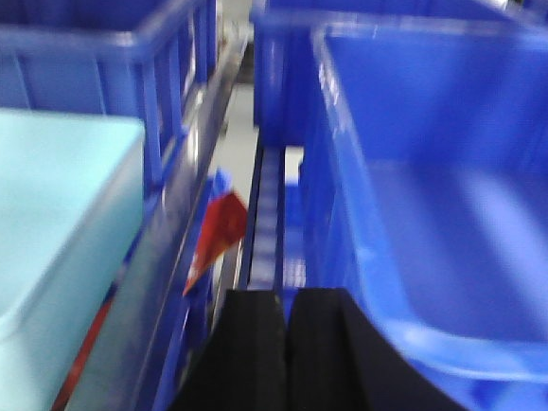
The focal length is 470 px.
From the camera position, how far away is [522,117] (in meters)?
0.545

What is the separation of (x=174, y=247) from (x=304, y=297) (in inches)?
14.39

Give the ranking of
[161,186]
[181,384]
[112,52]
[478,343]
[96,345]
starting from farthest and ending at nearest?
1. [161,186]
2. [112,52]
3. [96,345]
4. [478,343]
5. [181,384]

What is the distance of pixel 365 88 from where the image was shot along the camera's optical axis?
528mm

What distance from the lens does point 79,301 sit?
11.98 inches

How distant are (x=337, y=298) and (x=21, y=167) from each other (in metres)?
0.375

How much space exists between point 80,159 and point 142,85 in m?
0.090

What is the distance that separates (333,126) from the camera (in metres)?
0.313

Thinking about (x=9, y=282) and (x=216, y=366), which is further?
(x=9, y=282)

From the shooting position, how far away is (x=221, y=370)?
8.5 cm

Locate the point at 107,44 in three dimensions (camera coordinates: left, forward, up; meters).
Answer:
(0.142, 0.406, 0.138)

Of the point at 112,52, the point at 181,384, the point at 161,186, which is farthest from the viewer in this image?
the point at 161,186

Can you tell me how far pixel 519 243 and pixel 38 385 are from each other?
1.415 ft

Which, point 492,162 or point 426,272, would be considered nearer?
point 426,272

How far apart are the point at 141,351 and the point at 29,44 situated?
27.5 cm

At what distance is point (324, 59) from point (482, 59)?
0.207 meters

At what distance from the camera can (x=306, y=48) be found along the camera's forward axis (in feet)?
1.798

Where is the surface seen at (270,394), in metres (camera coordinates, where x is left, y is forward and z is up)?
(0.001, 0.079, -0.031)

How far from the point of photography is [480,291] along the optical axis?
1.381 ft

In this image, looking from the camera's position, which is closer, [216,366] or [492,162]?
[216,366]

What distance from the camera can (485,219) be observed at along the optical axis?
500mm

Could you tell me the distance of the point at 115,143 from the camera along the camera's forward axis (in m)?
0.402

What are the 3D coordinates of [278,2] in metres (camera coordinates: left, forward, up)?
(-0.009, 0.841, 0.364)
